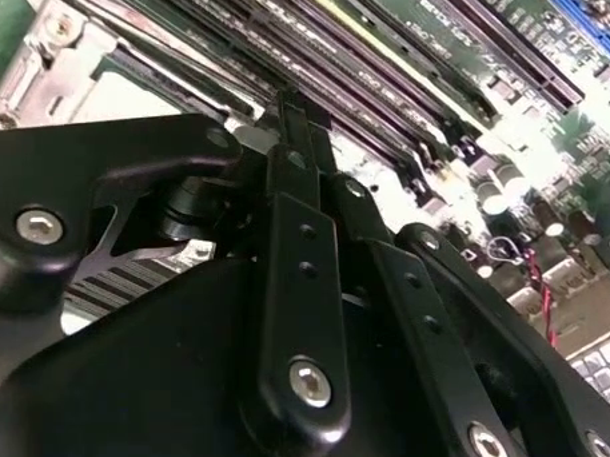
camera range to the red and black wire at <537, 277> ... 17.6 cm
